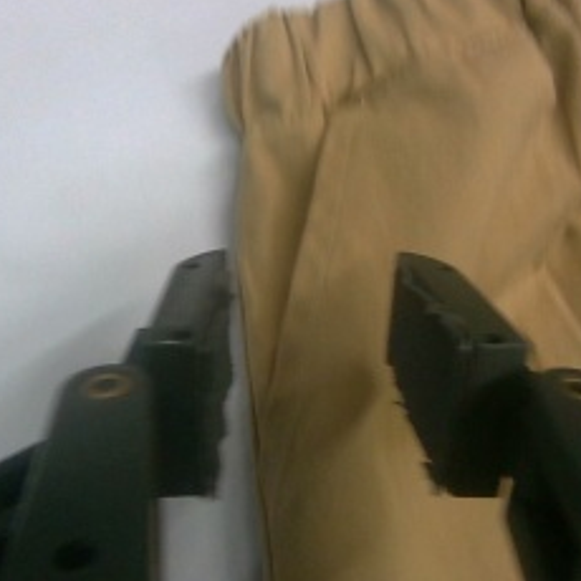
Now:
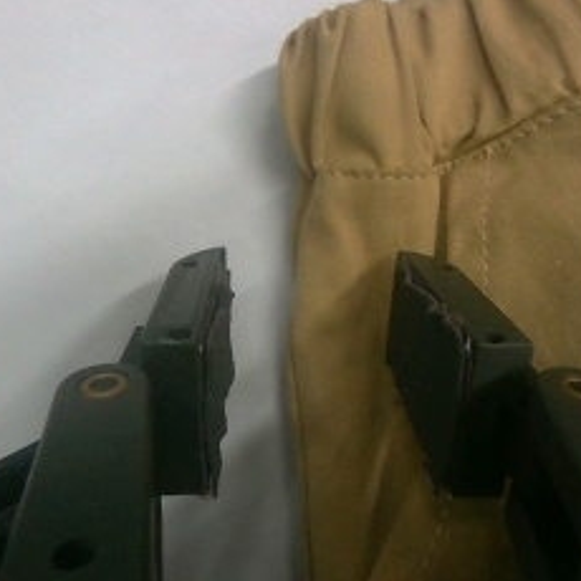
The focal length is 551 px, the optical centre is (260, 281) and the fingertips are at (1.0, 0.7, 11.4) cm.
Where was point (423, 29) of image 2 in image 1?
[313, 28]
